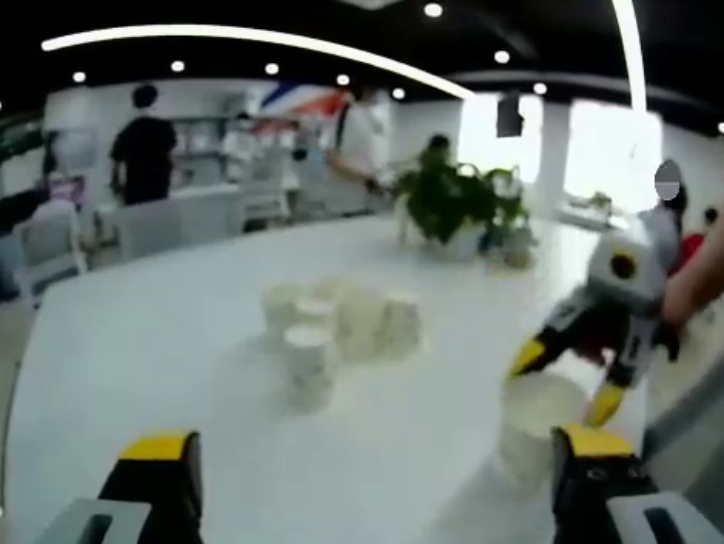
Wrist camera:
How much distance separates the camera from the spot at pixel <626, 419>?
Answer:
29.5 centimeters
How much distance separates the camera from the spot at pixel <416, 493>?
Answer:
24.4 centimeters
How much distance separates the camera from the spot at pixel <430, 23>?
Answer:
326.3 centimeters
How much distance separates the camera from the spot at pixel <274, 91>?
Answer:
487.4 centimeters
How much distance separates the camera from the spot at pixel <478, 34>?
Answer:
337.0 centimeters
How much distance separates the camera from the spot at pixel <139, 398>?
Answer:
32.8 centimeters
